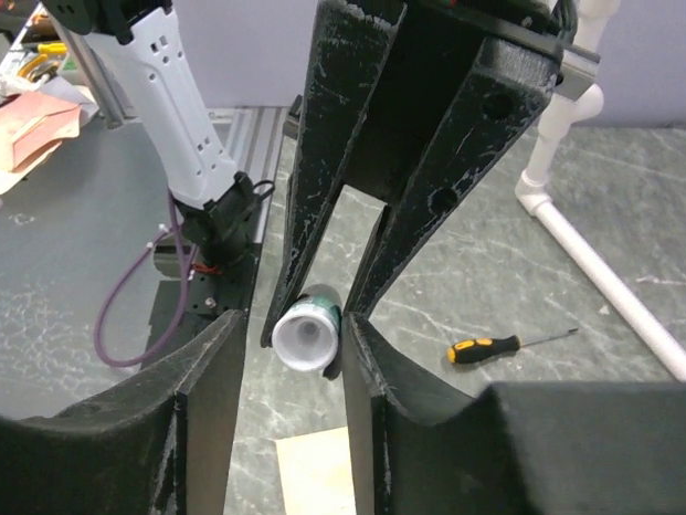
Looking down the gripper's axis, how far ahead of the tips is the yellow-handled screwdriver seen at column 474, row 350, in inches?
7.5 in.
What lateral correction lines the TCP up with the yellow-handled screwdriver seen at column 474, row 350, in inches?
7.4 in right.
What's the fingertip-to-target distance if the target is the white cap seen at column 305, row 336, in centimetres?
0.5 cm.
